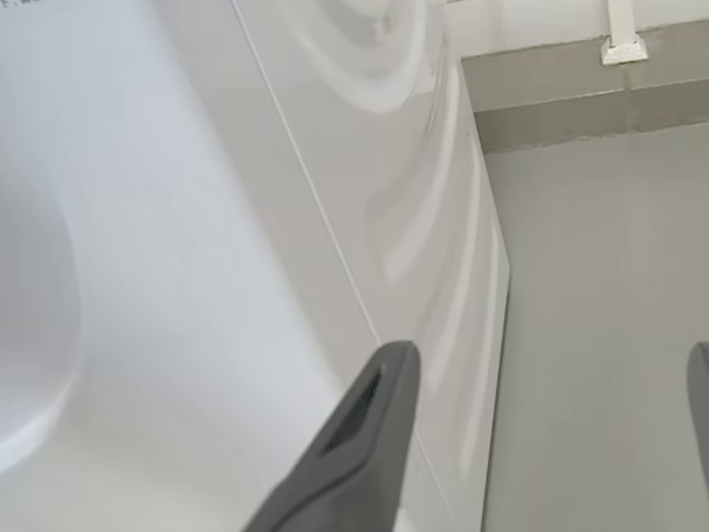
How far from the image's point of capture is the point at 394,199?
428mm

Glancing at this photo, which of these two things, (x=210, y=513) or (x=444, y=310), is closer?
(x=210, y=513)

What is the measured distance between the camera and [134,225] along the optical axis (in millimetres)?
292

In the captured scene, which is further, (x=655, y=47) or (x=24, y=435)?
(x=655, y=47)

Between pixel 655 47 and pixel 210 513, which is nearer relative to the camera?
pixel 210 513

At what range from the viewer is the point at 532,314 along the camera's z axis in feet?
2.390

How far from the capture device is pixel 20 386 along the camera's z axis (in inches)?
15.66

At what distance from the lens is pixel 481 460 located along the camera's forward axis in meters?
0.551

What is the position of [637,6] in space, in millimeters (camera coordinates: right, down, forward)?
(479, -454, 1122)

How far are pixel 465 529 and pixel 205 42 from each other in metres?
0.367

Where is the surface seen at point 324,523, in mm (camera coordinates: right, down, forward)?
(-4, 29, 78)

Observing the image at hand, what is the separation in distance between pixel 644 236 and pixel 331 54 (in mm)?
550

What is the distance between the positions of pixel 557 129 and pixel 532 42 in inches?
9.46

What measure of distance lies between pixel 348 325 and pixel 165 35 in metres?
0.152

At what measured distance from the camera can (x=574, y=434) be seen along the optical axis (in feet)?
1.902

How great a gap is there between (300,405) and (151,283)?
86 millimetres

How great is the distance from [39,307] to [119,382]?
0.162 ft

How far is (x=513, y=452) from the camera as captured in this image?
23.18 inches

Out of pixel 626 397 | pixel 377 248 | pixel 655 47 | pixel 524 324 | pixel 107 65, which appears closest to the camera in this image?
pixel 107 65

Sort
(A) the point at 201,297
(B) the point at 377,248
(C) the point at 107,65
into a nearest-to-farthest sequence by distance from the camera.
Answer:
(C) the point at 107,65 < (A) the point at 201,297 < (B) the point at 377,248

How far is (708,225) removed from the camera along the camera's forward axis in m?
0.753

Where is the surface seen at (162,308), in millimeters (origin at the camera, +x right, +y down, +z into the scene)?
(-79, 19, 317)

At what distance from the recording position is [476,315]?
1.961 ft
